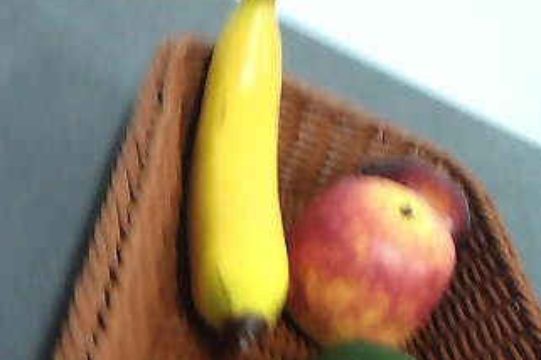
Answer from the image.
To pick up the yellow banana located at (x=236, y=165), how wide is it across, in centimetres? Digits only. 3.8
Camera-to-red apple located at (x=369, y=259) range, in centimetres? Digits only. 29.9
